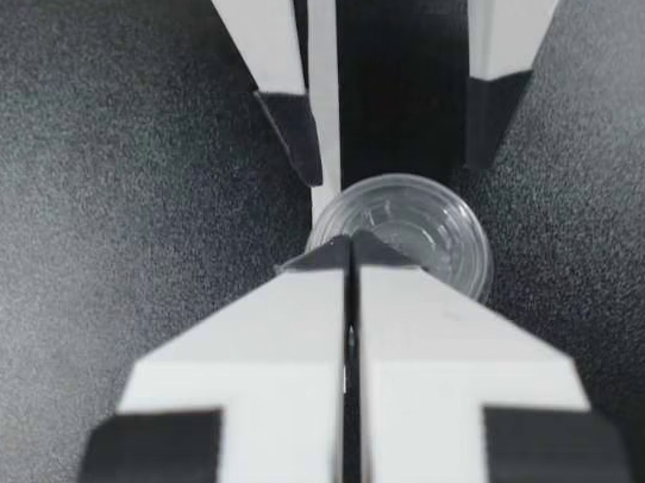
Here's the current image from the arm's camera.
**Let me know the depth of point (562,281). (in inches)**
Approx. 8.4 inches

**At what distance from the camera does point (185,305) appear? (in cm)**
Approx. 21.7 centimeters

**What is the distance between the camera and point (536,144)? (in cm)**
Approx. 22.6 centimeters

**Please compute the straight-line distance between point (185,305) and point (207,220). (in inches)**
Approx. 1.0 inches

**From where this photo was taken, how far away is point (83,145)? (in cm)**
Approx. 23.4 centimeters

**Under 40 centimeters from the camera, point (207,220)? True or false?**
True

